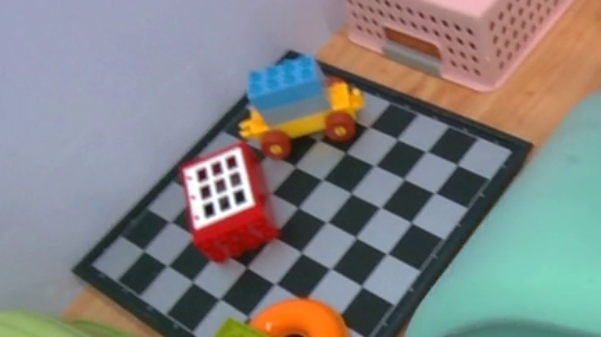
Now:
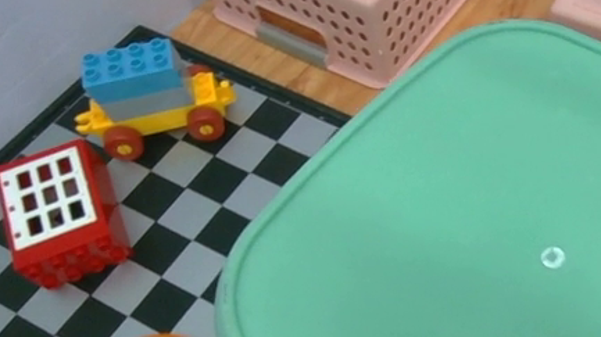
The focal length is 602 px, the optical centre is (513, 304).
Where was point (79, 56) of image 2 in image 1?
[245, 74]
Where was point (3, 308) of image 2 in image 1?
[183, 278]
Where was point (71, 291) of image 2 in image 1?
[233, 264]
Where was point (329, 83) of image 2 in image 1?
[443, 89]
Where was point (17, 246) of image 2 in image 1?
[196, 226]
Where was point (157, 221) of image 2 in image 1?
[299, 207]
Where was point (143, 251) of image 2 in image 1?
[288, 232]
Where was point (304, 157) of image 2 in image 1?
[420, 151]
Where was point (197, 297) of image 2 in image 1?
[329, 269]
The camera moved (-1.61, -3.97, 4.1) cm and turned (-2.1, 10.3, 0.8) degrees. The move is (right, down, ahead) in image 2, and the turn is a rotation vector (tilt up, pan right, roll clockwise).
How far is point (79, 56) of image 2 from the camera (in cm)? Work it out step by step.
Same point in image 1: (245, 74)
Lens distortion: too large to triangulate
Estimated depth ≈ 50.9 cm
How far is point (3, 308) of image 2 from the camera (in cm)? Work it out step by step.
Same point in image 1: (183, 278)
Lens distortion: too large to triangulate
Estimated depth ≈ 42.7 cm
